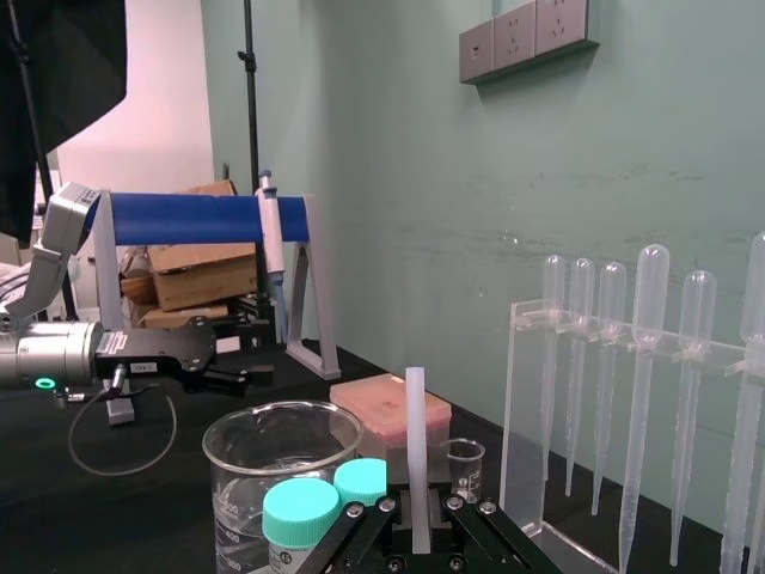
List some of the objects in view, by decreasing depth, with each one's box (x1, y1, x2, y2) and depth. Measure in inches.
1. cardboard box: [148, 181, 257, 311], 71.8 in
2. cardboard box: [142, 305, 228, 329], 68.6 in
3. black softbox light: [0, 0, 127, 243], 43.2 in
4. small glass beaker: [441, 438, 485, 503], 16.5 in
5. clear acrylic pipette rack: [500, 300, 765, 574], 13.6 in
6. small glass beaker: [203, 402, 362, 574], 12.2 in
7. plastic transfer pipette: [541, 255, 565, 481], 11.9 in
8. white micropipette: [565, 258, 594, 496], 11.1 in
9. white micropipette: [592, 262, 626, 515], 10.3 in
10. plastic transfer pipette: [619, 245, 669, 574], 9.3 in
11. white micropipette: [671, 270, 716, 567], 8.7 in
12. teal-capped bottle: [263, 477, 342, 574], 7.9 in

